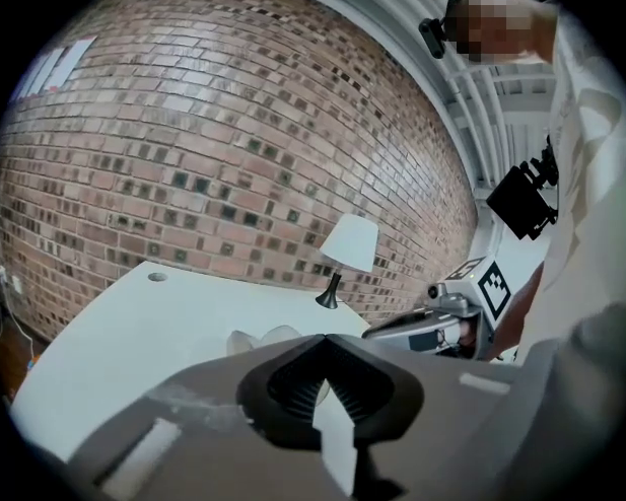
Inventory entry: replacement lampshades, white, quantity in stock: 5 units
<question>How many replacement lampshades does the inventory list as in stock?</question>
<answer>The inventory lists 5 units in stock.</answer>
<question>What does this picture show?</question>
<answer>A fisheye view from a gripper shows a white table with a small lamp on it in front of a brick wall, with a person and another device bearing a black-and-white marker on the right.</answer>
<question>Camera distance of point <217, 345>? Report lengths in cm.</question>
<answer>24.3 cm</answer>
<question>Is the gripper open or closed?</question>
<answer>The gripper looks closed, with its black fingers meeting at the tips.</answer>
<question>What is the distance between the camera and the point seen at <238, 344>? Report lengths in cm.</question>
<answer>21.3 cm</answer>
